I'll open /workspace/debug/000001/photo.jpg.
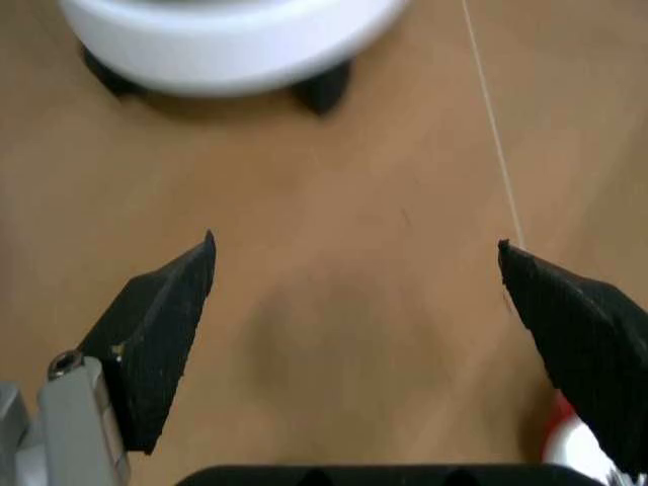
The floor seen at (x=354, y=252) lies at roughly 28cm from the camera.
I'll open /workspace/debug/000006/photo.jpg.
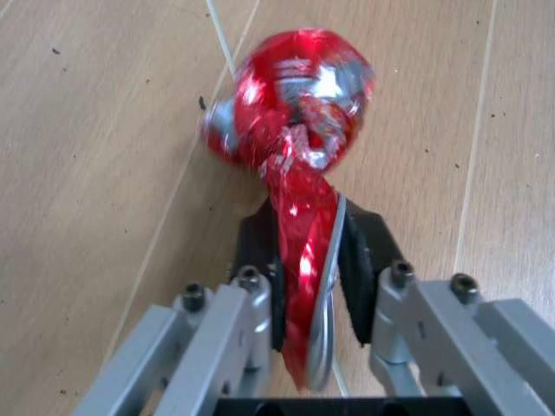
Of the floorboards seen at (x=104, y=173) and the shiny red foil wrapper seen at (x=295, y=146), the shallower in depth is the shiny red foil wrapper.
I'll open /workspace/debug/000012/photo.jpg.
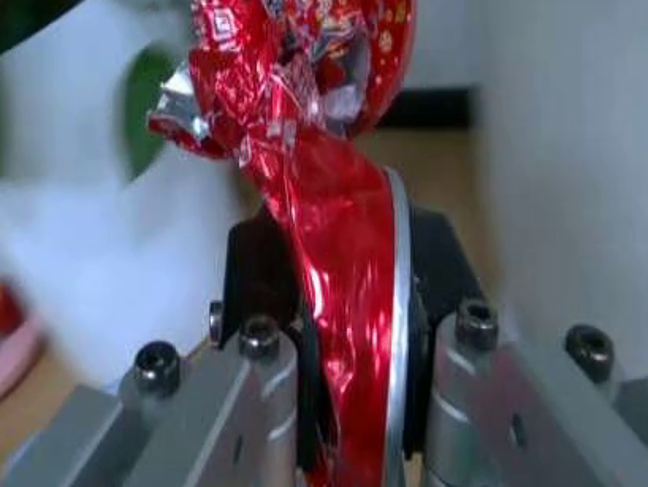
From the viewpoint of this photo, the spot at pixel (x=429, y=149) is 89cm away.
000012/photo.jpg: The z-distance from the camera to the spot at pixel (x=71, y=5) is 49cm.
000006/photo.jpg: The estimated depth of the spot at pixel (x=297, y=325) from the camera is 10cm.
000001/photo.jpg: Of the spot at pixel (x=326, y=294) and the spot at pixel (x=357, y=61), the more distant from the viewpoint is the spot at pixel (x=357, y=61).
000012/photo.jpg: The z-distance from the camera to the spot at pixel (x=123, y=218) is 62cm.
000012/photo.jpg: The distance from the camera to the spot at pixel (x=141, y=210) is 63cm.
